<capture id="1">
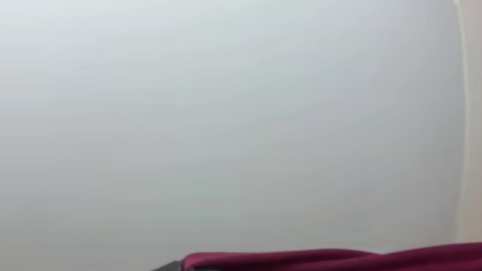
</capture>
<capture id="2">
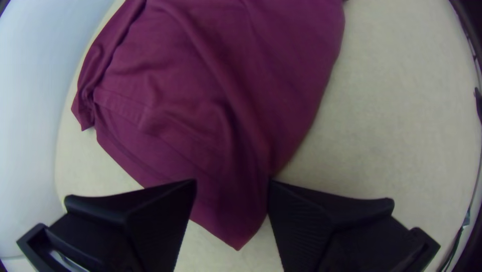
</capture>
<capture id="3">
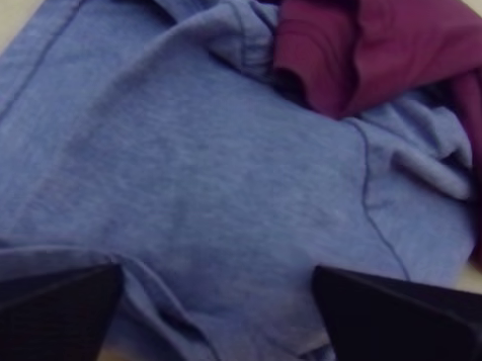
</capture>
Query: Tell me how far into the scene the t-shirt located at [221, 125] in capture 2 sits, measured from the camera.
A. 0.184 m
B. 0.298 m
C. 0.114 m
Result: C
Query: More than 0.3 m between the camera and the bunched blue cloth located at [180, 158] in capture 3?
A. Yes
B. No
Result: B
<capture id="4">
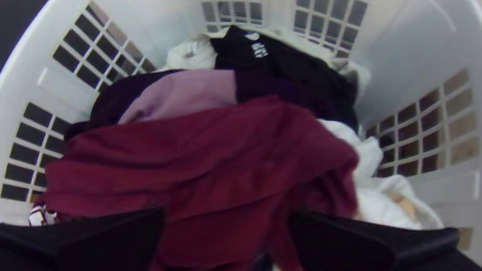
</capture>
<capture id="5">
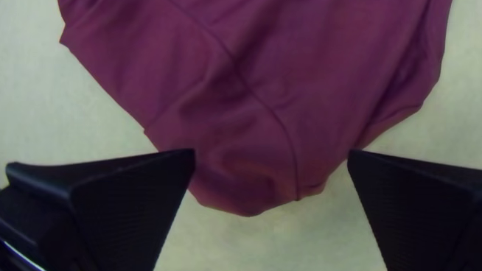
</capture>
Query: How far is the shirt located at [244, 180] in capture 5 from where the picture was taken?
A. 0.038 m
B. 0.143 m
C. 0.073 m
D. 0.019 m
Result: B
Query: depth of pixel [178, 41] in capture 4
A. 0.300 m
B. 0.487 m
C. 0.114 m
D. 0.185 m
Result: A
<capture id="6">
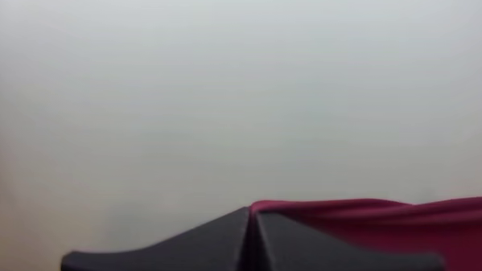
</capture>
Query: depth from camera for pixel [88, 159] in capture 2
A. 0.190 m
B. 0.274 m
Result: A
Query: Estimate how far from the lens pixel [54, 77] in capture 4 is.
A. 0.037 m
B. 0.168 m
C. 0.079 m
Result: B
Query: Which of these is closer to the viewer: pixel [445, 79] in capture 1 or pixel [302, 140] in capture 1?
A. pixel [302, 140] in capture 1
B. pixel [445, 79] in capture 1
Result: A
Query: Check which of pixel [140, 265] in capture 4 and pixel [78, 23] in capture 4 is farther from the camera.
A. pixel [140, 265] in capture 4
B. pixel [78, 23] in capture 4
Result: B
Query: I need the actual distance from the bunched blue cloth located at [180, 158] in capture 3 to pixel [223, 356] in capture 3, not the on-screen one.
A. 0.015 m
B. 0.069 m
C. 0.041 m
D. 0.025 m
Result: B
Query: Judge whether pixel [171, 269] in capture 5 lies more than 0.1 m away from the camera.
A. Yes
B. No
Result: A
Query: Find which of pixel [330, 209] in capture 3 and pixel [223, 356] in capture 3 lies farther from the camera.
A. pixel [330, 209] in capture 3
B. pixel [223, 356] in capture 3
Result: A
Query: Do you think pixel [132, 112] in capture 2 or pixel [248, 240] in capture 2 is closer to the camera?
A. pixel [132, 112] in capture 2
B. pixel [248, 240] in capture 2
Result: B
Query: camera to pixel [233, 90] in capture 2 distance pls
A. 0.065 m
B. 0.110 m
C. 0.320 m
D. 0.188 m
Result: B
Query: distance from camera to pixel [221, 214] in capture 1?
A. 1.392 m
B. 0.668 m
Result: B
